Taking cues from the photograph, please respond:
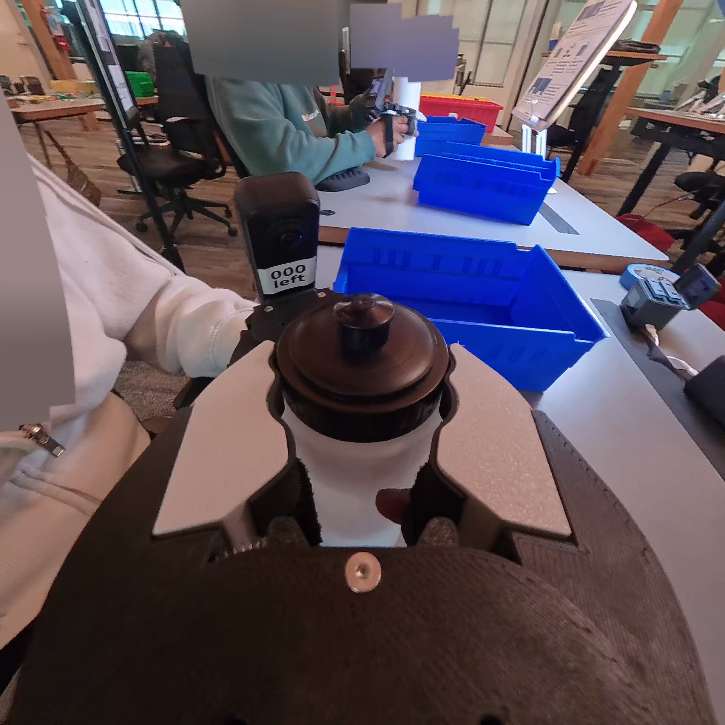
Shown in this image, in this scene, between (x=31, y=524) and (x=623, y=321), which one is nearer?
(x=31, y=524)

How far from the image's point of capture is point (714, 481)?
1.004ft

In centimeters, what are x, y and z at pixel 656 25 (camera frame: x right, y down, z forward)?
(322.3, -370.4, 333.9)

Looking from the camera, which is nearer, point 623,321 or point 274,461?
point 274,461

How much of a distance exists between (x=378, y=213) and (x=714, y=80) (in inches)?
119.43

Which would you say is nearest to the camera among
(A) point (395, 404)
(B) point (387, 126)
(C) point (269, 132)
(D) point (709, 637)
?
(A) point (395, 404)

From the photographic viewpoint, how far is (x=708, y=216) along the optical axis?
2283 millimetres

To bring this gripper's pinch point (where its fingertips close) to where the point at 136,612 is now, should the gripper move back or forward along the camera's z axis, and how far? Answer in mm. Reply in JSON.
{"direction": "back", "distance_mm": 97}

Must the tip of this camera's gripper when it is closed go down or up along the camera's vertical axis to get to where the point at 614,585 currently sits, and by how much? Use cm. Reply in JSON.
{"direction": "down", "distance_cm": 4.7}

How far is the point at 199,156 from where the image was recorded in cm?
214.6

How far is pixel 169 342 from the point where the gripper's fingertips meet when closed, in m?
0.291

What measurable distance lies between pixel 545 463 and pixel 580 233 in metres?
0.801

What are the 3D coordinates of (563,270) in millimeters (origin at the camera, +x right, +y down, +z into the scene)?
(403, -184, 611)

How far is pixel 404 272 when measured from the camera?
0.482 m

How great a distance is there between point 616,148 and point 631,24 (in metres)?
1.456

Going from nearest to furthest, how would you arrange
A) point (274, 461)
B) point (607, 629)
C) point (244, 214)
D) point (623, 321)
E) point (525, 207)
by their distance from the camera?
point (607, 629)
point (274, 461)
point (244, 214)
point (623, 321)
point (525, 207)

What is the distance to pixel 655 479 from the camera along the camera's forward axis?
30.4 centimetres

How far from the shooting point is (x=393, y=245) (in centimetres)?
45.6

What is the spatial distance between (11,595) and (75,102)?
2943 mm

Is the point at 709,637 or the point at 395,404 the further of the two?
the point at 709,637

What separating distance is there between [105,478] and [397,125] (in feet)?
3.366

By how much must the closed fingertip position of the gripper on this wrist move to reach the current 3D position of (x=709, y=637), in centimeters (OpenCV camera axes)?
(25.2, 20.6, 7.5)

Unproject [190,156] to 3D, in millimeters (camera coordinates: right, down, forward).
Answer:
(-1209, -1453, 2142)

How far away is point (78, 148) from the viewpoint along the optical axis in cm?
380.0

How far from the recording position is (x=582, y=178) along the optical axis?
156.24 inches

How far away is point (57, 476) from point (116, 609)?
0.926ft

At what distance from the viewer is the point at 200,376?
0.339 metres
